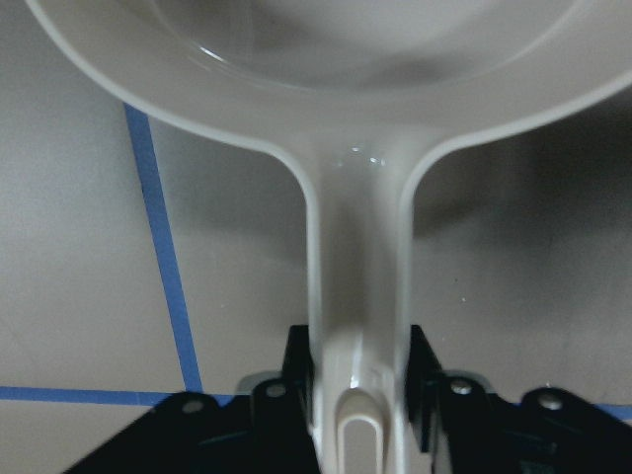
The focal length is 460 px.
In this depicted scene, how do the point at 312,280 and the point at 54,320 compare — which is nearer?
the point at 312,280

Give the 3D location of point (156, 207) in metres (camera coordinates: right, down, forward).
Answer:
(-0.077, -0.013, 0.211)

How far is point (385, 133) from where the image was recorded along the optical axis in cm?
15.1

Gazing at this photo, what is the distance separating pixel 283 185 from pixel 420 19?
0.276 feet

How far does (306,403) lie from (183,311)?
4.86 inches

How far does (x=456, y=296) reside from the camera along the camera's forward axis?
21.2 cm

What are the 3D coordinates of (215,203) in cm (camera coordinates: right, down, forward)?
(-4.9, -1.4, 20.8)

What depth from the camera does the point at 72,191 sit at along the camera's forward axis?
0.698 ft

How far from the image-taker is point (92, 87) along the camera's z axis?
19.4cm

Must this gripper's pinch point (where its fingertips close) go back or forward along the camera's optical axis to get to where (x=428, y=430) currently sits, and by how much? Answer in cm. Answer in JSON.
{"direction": "back", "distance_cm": 4.1}

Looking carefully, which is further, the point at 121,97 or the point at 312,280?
the point at 312,280

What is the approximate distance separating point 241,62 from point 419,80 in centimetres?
6.8

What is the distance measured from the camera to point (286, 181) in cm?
20.1

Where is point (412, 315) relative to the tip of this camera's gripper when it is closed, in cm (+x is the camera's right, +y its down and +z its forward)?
(3.0, -0.1, 6.0)

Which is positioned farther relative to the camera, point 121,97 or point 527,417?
point 121,97

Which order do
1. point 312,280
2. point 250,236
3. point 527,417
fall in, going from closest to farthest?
1. point 527,417
2. point 312,280
3. point 250,236

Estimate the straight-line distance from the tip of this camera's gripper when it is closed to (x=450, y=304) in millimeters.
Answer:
73

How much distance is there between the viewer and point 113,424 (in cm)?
26.5

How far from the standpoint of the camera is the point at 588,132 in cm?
18.0

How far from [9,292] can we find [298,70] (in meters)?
0.189

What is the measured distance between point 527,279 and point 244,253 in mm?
129

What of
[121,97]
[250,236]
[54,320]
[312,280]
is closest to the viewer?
[121,97]

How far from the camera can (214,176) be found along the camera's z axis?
0.665 feet

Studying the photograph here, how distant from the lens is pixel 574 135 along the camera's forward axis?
18.1cm

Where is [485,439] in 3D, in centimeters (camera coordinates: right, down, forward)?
(2.9, 3.6, 8.2)

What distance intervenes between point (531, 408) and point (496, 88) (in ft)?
0.335

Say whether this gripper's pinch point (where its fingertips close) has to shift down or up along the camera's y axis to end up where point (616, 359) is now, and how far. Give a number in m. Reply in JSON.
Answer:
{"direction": "down", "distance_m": 0.020}
